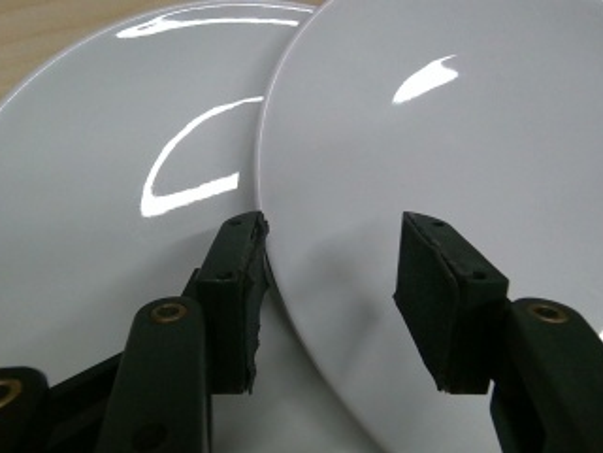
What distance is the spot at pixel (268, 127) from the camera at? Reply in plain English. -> It's roughly 11.1 cm from the lens.
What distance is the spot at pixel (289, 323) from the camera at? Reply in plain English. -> It's roughly 9.7 cm from the lens.
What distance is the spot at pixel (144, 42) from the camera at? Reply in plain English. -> It's roughly 13.1 cm from the lens.
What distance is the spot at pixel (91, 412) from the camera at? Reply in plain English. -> It's roughly 6.2 cm from the lens.
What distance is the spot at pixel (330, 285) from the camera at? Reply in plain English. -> It's roughly 9.8 cm from the lens.
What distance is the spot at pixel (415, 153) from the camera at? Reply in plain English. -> It's roughly 13.0 cm from the lens.
